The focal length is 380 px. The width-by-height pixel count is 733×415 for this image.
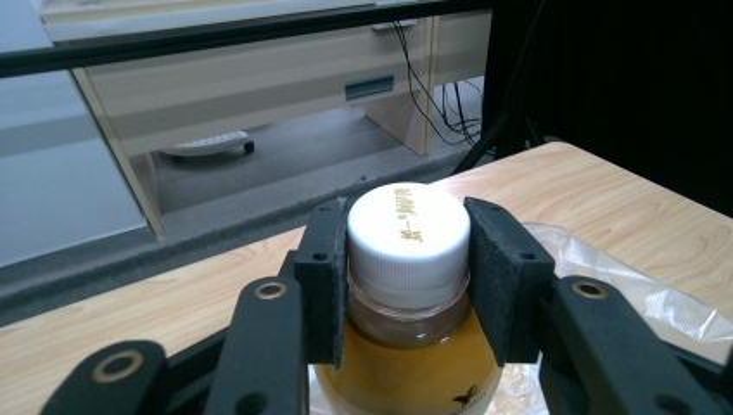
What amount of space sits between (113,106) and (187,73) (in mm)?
234

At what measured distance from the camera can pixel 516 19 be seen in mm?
1236

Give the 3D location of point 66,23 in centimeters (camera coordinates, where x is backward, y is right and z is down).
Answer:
(-92.9, -74.9, -46.1)

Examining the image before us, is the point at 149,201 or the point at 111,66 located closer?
the point at 111,66

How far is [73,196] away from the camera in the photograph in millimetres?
1157

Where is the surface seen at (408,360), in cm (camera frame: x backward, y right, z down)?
(-8.3, 0.9, 3.4)

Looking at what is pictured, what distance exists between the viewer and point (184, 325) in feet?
1.108

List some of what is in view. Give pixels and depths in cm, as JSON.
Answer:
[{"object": "white screw cap", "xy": [408, 229], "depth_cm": 8.7}, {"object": "wooden desk", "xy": [286, 95], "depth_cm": 133.8}]

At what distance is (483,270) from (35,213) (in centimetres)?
147.8

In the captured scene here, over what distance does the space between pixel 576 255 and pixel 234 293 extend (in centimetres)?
30.5

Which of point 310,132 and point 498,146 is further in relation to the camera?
point 310,132

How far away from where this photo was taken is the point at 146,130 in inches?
46.63

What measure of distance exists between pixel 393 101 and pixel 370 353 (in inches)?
71.72

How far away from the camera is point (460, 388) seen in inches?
3.27

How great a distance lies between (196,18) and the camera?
1.044m

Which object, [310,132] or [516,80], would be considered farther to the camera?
[310,132]

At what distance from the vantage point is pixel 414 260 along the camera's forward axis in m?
0.080

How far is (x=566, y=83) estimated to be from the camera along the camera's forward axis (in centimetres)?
139.4
